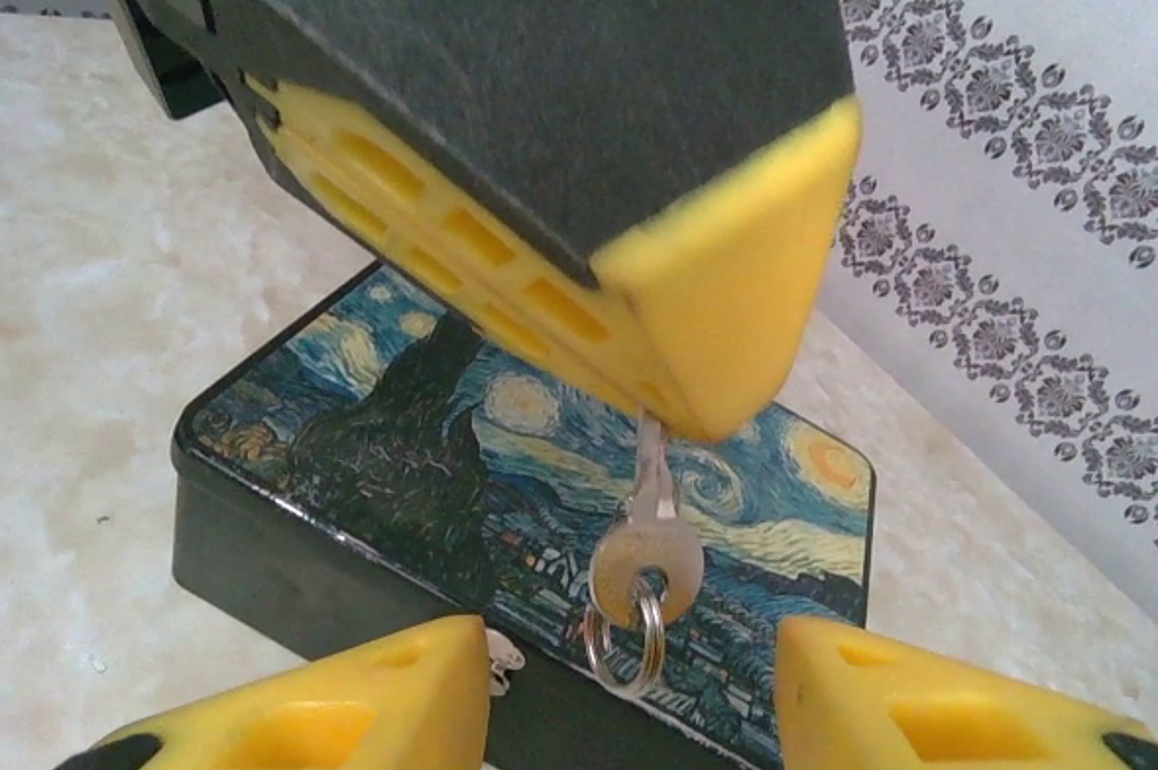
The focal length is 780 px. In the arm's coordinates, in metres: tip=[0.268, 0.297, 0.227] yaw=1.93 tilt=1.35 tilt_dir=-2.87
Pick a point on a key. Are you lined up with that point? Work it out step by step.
Key: pixel (653, 541)
Where the gripper would land, going straight down: (634, 655)
Offset right in the picture ≈ -0.002 m
Offset up in the picture ≈ 0.008 m
Picture right, in the arm's axes = (cos(yaw), sin(yaw)) = (cos(1.93), sin(1.93)) = (-0.352, 0.936)
Picture up, in the arm's axes = (-sin(yaw), cos(yaw)) = (-0.936, -0.352)
Move = offset right × picture right + offset up × picture up = -0.002 × (-0.352, 0.936) + 0.008 × (-0.936, -0.352) = (-0.007, -0.005) m
Goal = tip + move = (0.268, 0.297) + (-0.007, -0.005) = (0.261, 0.292) m
Length of the move = √((-0.007)² + (-0.005)²) = 0.009 m
Lined up (within 0.02 m)? 0.009 < 0.02, so yes
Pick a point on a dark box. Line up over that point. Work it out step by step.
Dark box: pixel (386, 478)
Where the gripper would land, going straight down: (634, 655)
Offset right in the picture ≈ -0.033 m
Offset up in the picture ≈ 0.122 m
Picture right, in the arm's axes = (cos(yaw), sin(yaw)) = (cos(1.93), sin(1.93)) = (-0.352, 0.936)
Picture up, in the arm's axes = (-sin(yaw), cos(yaw)) = (-0.936, -0.352)
Move = offset right × picture right + offset up × picture up = -0.033 × (-0.352, 0.936) + 0.122 × (-0.936, -0.352) = (-0.103, -0.074) m
Goal = tip + move = (0.268, 0.297) + (-0.103, -0.074) = (0.165, 0.223) m
Length of the move = √((-0.103)² + (-0.074)²) = 0.127 m
Lined up to begin with (within 0.02 m)? 0.127 ≥ 0.02, so no
